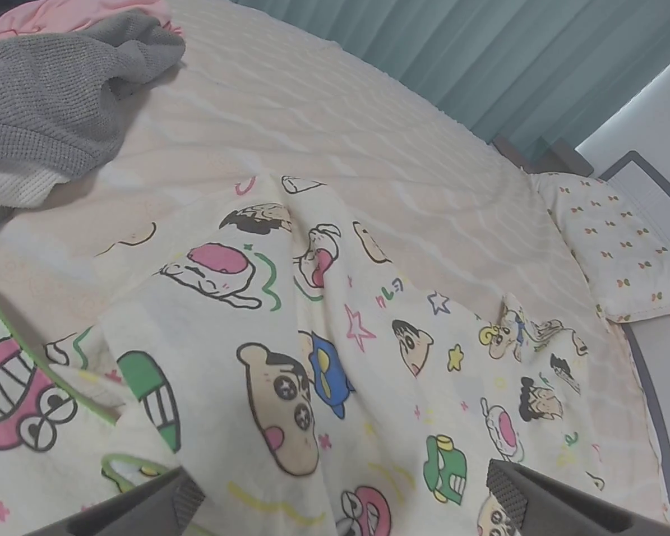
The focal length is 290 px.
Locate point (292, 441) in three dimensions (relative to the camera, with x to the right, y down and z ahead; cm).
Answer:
(-1.7, 6.4, 9.6)

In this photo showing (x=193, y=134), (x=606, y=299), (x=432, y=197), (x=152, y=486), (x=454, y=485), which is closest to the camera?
(x=152, y=486)

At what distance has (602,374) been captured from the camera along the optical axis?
362 millimetres

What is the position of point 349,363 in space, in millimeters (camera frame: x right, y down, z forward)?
(8, 52, 154)

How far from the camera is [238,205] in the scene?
0.631 ft

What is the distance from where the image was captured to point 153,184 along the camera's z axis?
186 millimetres

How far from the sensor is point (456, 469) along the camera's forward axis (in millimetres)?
149

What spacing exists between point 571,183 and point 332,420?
3.935 ft

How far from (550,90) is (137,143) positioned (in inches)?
64.93

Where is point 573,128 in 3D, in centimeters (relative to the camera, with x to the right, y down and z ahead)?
(119.2, -77.4, 117.5)

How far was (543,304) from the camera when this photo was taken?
370 mm

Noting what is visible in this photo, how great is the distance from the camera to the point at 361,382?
0.154 metres

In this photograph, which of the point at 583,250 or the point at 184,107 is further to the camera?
the point at 583,250

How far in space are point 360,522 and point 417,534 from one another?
0.129 ft

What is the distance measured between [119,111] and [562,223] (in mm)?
1067

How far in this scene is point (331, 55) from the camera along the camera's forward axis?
2.300 ft

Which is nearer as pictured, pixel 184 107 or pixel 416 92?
pixel 184 107

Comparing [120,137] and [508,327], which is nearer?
[120,137]

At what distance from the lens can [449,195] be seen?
406 mm

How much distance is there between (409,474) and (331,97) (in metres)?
0.516

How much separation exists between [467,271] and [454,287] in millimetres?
45

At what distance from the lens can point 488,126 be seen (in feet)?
4.237

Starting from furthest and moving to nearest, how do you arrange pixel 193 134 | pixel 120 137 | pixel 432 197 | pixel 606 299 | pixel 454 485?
pixel 606 299
pixel 432 197
pixel 193 134
pixel 120 137
pixel 454 485
